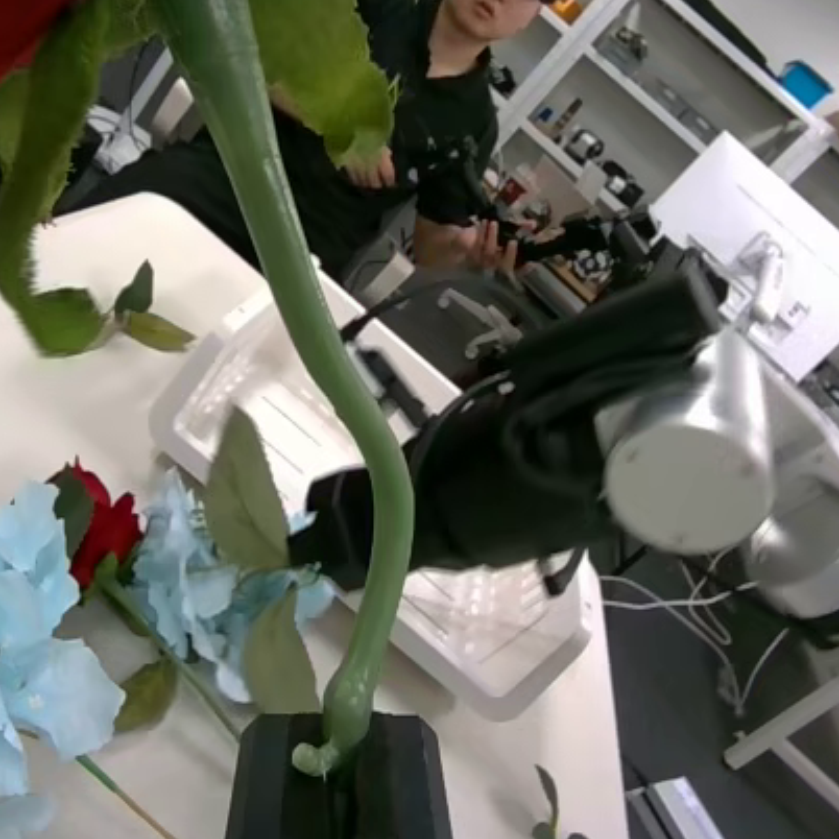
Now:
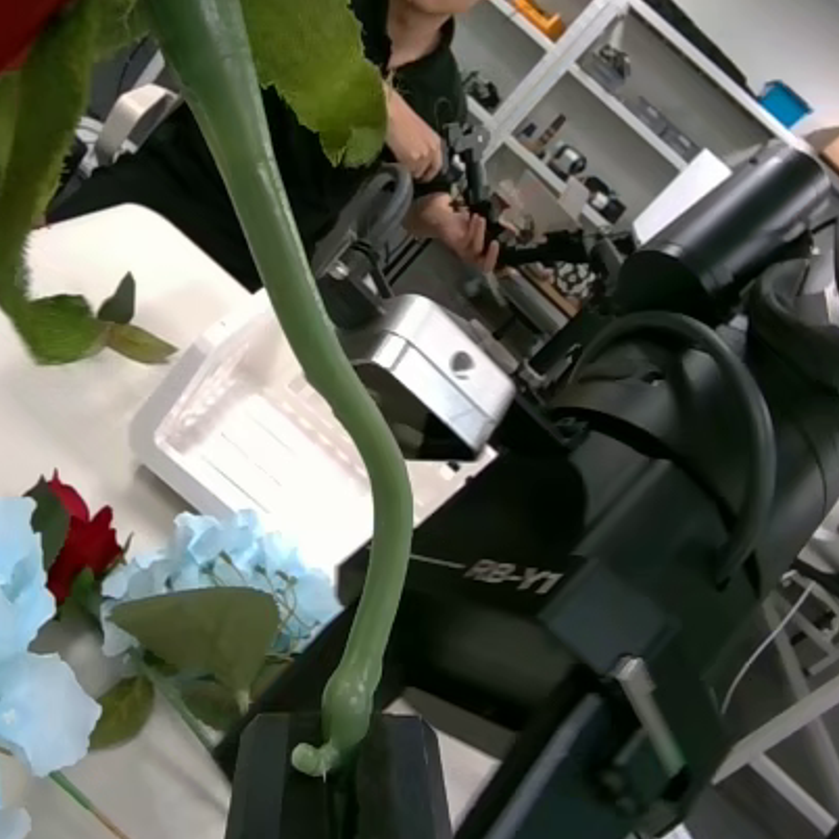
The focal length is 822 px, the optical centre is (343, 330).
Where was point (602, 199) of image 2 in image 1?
[619, 183]
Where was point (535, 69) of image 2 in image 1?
[551, 53]
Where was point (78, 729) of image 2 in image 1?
[103, 714]
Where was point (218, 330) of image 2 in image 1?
[236, 317]
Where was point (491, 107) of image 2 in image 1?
[507, 92]
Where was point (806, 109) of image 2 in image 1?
[827, 89]
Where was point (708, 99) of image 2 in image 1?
[727, 80]
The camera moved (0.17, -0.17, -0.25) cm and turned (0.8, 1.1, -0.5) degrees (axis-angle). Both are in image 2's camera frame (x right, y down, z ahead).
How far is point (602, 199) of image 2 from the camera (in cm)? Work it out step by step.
In image 1: (619, 183)
Lens distortion: small
Corrected for the turn = (619, 183) rotated by (-0.8, -1.1, 0.5) degrees = (602, 198)
Parallax in y = 198 − 199 = -1 px, too small to triangulate
Estimated depth ≈ 502.6 cm
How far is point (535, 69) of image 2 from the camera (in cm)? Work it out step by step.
In image 1: (551, 53)
Lens distortion: small
Corrected for the turn = (551, 53) rotated by (-0.8, -1.1, 0.5) degrees = (536, 69)
Parallax in x = 536 − 535 = 1 px, too small to triangulate
Estimated depth ≈ 517.9 cm
